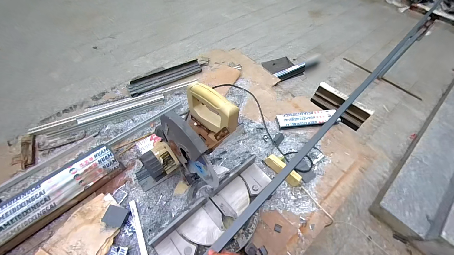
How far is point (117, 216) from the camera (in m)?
0.754
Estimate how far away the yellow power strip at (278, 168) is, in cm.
88.7
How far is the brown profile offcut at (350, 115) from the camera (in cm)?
113.2
